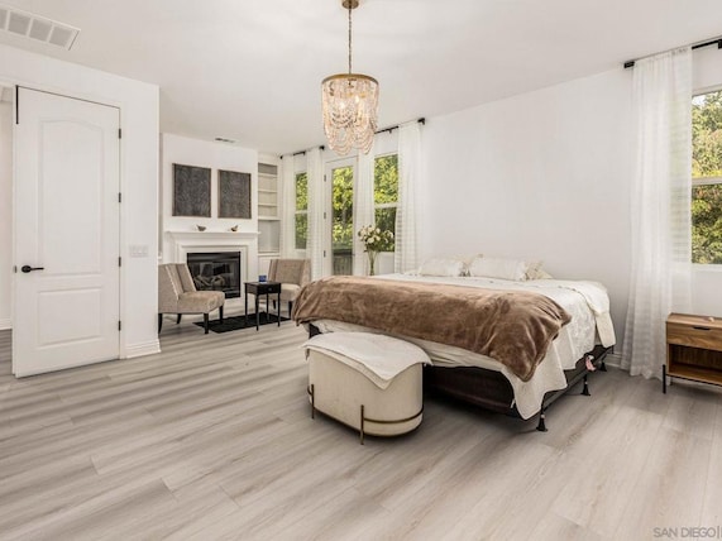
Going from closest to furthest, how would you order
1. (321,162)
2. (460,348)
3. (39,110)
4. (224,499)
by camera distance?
(224,499) < (460,348) < (39,110) < (321,162)

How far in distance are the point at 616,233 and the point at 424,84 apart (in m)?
2.40

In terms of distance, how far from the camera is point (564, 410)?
115 inches

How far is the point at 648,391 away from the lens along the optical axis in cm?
330

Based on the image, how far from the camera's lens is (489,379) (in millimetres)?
2557

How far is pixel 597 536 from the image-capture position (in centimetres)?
166

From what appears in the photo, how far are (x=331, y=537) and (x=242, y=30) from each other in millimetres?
3384

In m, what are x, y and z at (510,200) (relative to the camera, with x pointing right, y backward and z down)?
(1.69, -4.66, -0.80)

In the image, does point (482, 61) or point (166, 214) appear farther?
point (166, 214)

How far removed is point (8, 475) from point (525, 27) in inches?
171

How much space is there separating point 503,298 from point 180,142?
18.6 feet

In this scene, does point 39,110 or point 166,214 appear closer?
point 39,110

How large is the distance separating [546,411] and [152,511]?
2.53m

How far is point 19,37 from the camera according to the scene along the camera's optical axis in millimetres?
3081

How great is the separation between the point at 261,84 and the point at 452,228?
9.19 ft

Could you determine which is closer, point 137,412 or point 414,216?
point 137,412

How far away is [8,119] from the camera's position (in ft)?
15.3

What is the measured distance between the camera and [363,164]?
19.8ft

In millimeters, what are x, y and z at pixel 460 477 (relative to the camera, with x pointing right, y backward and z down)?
(501, -2059, 1046)

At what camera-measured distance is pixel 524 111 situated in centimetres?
452

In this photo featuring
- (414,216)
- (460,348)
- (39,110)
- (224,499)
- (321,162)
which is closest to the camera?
(224,499)

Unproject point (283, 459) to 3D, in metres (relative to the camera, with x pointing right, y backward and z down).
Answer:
(-0.42, -2.18, 1.03)

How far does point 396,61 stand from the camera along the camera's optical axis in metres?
3.68
